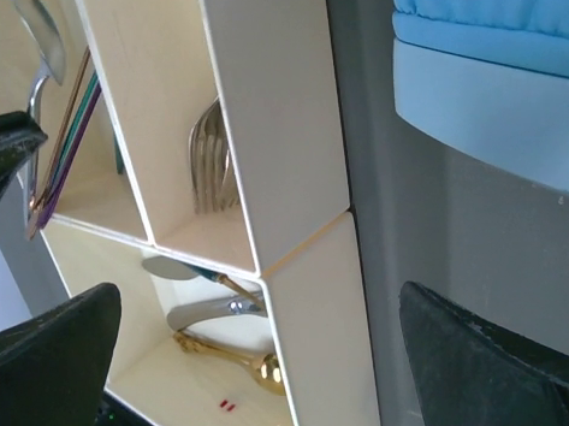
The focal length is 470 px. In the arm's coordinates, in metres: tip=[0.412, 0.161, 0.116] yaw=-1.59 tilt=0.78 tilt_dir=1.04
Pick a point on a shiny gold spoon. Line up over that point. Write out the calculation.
Shiny gold spoon: pixel (264, 367)
Spot straight below the gripper: (401, 190)
Offset right in the picture: about -0.073 m
Offset up in the picture: about -0.154 m
Picture right, in the arm's axes = (cos(yaw), sin(yaw)) = (cos(-1.59), sin(-1.59)) = (-0.019, -1.000)
Picture up, in the arm's axes = (-sin(yaw), cos(yaw)) = (1.000, -0.019)
Move = offset right * picture right + offset up * picture up = -0.073 * (-0.019, -1.000) + (-0.154) * (1.000, -0.019) = (-0.153, 0.076) m
Target = tip + move = (0.412, 0.161) + (-0.153, 0.076) = (0.259, 0.237) m
Distance to move = sqrt((-0.153)^2 + 0.076^2) = 0.171 m
Lined up before moving (within 0.02 m)? 0.171 >= 0.02, so no
